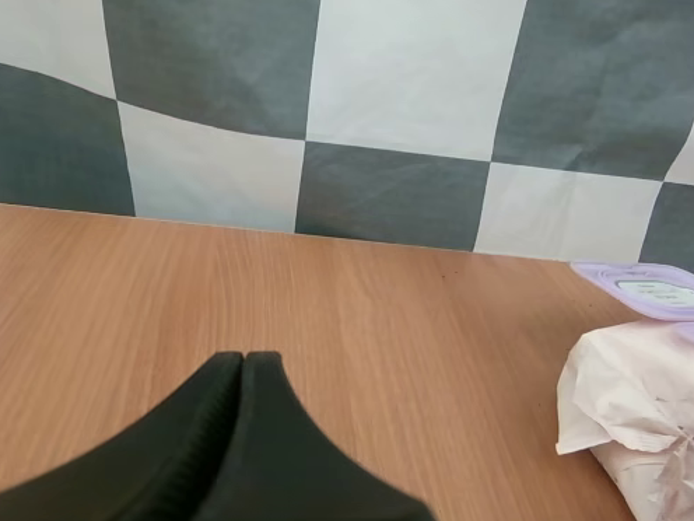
Operator: Which object, the spot at 616,210 or the spot at 378,46, has more distance to the camera? Reply in plain English.
Robot: Seen from the camera, of the spot at 616,210 and the spot at 378,46 the further one is the spot at 616,210.
Operator: Which object, the spot at 72,143 or the spot at 237,348, has more distance to the camera? Reply in plain English.
Robot: Seen from the camera, of the spot at 72,143 and the spot at 237,348 the further one is the spot at 72,143.
Operator: Tell me how far it is between the spot at 128,34 and the spot at 616,210. Reply in plain English.
Robot: Between the spot at 128,34 and the spot at 616,210, the distance is 42.6 centimeters.
Operator: How far off is the spot at 172,102 from whoever took this picture? Reply in plain English.
Robot: Along the camera's viewing axis, the spot at 172,102 is 41.5 centimeters out.
Operator: Could you estimate how far the spot at 128,34 is from the camera? Reply in plain English.
Robot: The estimated depth of the spot at 128,34 from the camera is 39.3 centimeters.
Operator: What's the distance to the spot at 74,132 from the camera position? Reply in plain English.
Robot: The distance between the lens and the spot at 74,132 is 42.7 centimeters.
